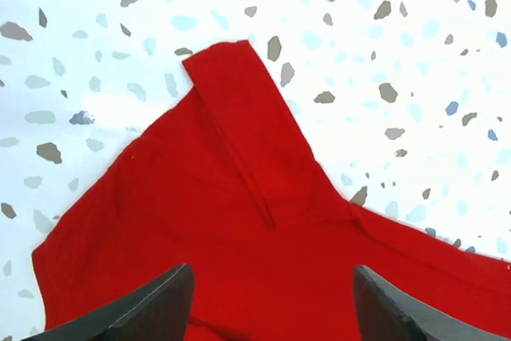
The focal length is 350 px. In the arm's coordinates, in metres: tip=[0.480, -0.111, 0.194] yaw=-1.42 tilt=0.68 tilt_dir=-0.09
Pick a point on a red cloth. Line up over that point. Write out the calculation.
Red cloth: at (220, 190)
Where the gripper would land: (242, 206)
Error right in the picture ≈ -0.019 m
Error up in the picture ≈ 0.014 m
Picture right, in the arm's axes = (cos(yaw), sin(yaw)) = (cos(-1.42), sin(-1.42)) = (0.150, -0.989)
Picture up, in the arm's axes = (-sin(yaw), cos(yaw)) = (0.989, 0.150)
Move = error right · picture right + error up · picture up = -0.019 · (0.150, -0.989) + 0.014 · (0.989, 0.150) = (0.011, 0.021) m
Goal = tip + move = (0.480, -0.111) + (0.011, 0.021) = (0.491, -0.090) m
Length of the move = √(0.011² + 0.021²) = 0.024 m
Lined up already (within 0.02 m)? 0.024 ≥ 0.02, so no
